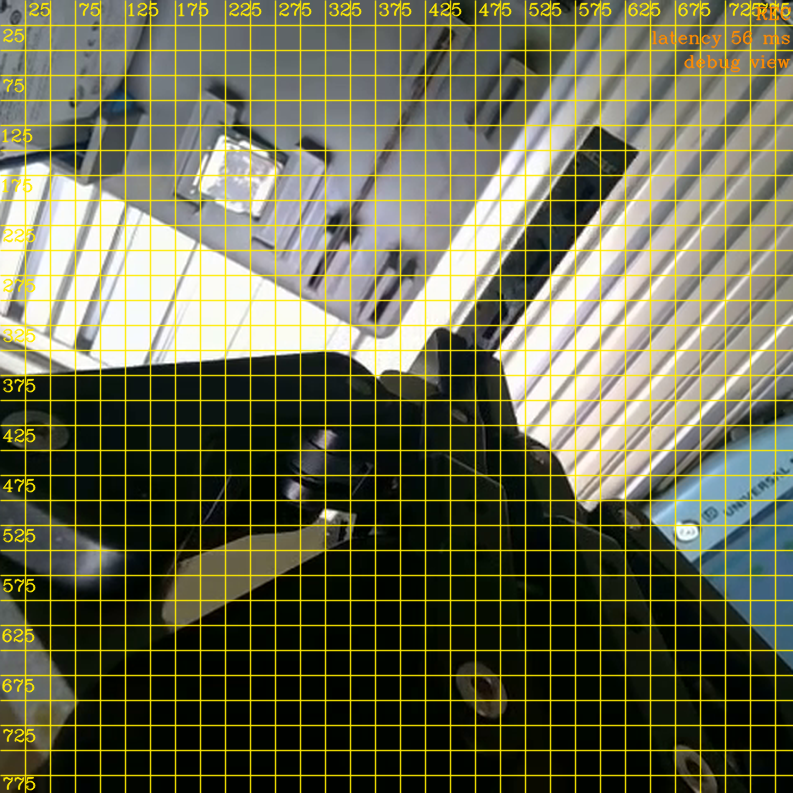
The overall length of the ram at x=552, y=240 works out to 52 mm.
